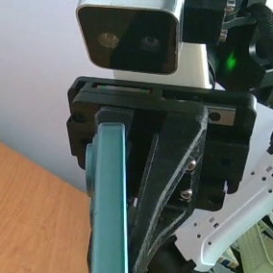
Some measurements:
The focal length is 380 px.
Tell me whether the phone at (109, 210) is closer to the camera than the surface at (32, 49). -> yes
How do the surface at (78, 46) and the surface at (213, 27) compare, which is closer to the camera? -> surface at (213, 27)
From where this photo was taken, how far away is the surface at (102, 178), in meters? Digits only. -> 0.093
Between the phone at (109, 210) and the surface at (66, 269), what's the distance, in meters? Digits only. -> 0.548
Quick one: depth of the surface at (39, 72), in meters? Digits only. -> 0.761
